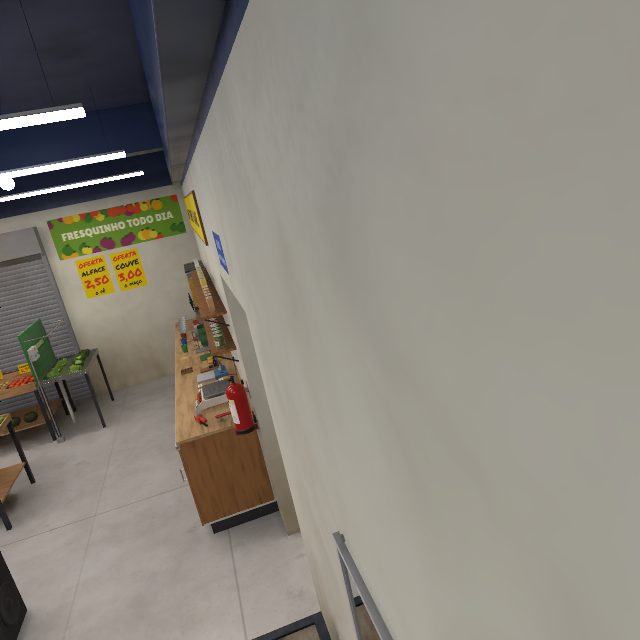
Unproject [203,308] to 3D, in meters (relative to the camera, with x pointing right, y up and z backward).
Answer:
(-0.955, 0.094, -4.072)

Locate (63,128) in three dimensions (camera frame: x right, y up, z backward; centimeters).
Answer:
(-237.1, 177.0, -459.3)

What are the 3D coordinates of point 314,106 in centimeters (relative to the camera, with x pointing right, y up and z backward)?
(-0.6, 22.5, -52.3)

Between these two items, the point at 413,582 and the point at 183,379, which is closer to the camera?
the point at 413,582

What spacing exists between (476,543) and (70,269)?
8.151 meters

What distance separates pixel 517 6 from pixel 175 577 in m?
4.260

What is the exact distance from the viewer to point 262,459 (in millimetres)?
4114

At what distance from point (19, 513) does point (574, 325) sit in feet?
20.025

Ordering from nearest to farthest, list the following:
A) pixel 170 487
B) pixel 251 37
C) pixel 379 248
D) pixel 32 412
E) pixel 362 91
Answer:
1. pixel 362 91
2. pixel 379 248
3. pixel 251 37
4. pixel 170 487
5. pixel 32 412

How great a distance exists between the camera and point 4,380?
671.0cm

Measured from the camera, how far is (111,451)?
5.990 metres

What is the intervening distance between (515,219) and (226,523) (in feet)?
14.297

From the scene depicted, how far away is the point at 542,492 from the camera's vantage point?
0.993ft

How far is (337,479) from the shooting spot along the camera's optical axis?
100.4cm

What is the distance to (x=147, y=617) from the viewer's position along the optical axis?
3.432 m

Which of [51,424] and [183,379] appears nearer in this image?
[183,379]

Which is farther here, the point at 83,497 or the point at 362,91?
the point at 83,497

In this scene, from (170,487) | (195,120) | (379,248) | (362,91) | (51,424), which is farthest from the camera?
(51,424)

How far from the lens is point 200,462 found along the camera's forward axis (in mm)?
3970

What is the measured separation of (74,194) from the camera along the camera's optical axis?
7308mm

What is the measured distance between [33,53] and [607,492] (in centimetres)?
354.2

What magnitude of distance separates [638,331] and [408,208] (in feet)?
0.667

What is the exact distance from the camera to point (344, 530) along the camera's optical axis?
1093 millimetres
